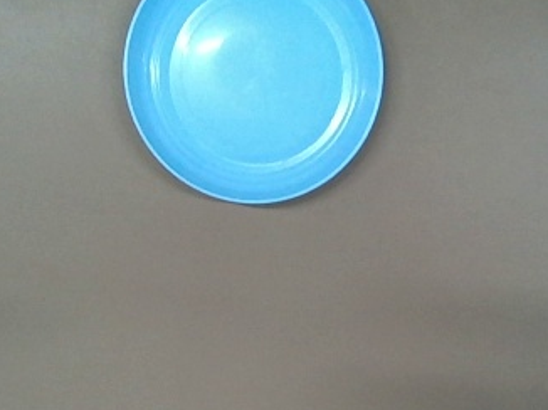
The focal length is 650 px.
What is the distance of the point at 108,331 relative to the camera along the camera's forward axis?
1.832 ft

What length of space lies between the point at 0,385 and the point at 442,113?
445 millimetres

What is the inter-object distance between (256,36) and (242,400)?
12.05 inches

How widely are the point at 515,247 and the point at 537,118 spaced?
4.19 inches

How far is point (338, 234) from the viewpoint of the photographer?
542 millimetres

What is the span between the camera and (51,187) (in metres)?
0.55

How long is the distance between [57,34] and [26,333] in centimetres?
25.2

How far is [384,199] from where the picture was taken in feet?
1.76

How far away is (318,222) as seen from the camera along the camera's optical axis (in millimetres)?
541

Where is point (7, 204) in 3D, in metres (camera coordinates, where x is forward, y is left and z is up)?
(0.550, 0.222, 0.000)

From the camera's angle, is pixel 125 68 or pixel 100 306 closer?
pixel 125 68

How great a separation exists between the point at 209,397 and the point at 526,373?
0.28 m

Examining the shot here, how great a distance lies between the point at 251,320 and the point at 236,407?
0.08 meters

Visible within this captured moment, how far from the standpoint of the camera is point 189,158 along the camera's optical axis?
1.734 feet

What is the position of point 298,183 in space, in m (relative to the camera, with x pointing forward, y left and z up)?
(0.524, -0.020, 0.016)

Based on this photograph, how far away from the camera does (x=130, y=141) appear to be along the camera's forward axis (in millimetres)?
541

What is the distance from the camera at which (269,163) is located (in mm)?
530

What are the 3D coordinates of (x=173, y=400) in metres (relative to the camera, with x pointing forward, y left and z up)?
(0.563, 0.088, -0.173)

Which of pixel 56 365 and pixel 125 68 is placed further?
pixel 56 365

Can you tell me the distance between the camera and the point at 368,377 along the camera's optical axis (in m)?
0.55

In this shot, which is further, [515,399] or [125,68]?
[515,399]
